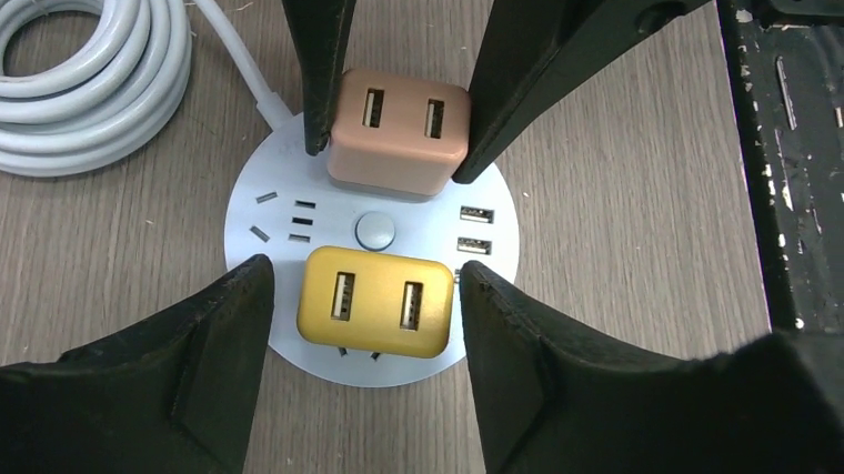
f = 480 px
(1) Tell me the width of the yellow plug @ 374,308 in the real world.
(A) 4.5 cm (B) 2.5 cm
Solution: B
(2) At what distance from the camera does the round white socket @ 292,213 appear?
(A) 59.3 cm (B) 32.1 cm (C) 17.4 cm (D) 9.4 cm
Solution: C
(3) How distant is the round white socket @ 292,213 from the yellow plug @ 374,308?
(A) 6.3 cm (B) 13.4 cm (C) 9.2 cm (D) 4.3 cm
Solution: A
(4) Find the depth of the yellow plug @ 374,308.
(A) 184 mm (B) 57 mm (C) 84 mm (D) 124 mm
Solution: D
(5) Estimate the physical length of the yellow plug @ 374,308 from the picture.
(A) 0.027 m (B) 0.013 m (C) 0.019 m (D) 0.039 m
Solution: D
